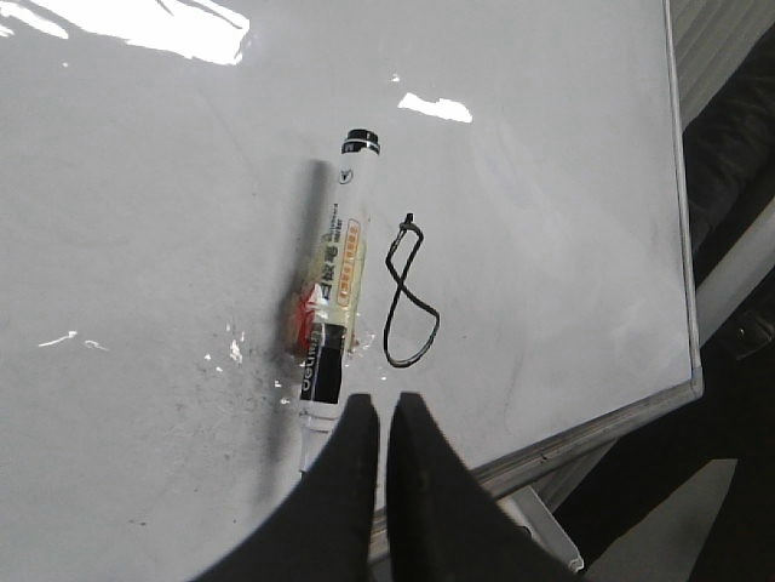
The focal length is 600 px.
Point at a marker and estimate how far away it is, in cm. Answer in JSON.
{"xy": [332, 302], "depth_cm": 22.1}
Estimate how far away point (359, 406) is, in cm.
10.4
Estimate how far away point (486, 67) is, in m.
0.348
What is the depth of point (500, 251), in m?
0.348
